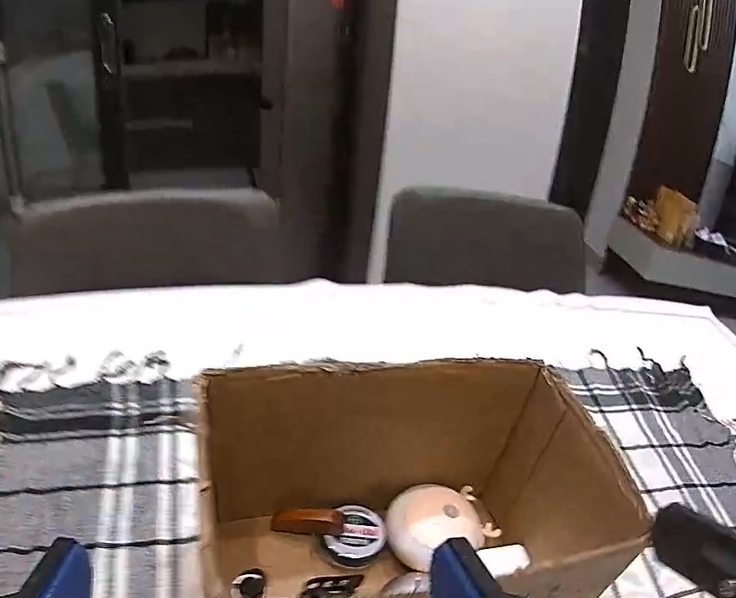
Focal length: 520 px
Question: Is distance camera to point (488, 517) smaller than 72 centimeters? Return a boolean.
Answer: True

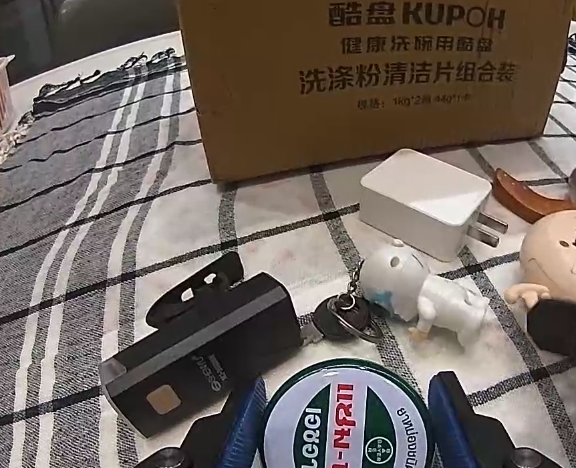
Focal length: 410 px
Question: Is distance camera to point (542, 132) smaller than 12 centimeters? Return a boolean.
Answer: False

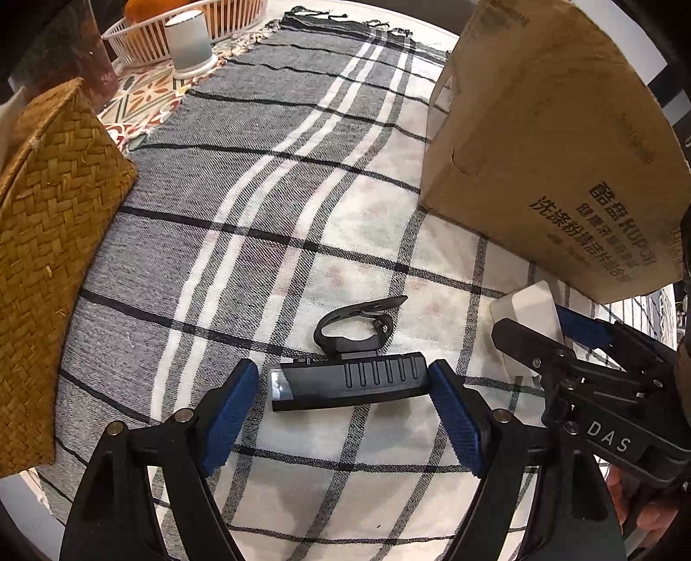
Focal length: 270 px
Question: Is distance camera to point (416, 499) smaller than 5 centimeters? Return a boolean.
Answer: False

